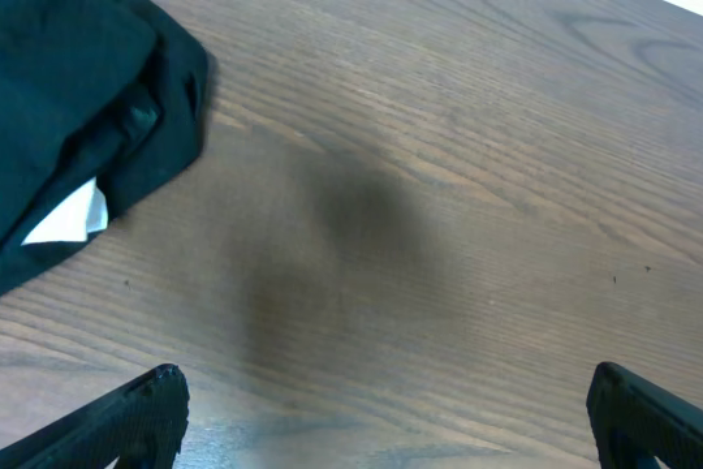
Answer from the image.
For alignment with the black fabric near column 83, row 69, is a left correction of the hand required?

yep

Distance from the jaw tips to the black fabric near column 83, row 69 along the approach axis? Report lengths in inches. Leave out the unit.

6.1

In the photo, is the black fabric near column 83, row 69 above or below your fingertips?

above

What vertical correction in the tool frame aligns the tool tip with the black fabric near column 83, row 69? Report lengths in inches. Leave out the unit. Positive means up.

2.2

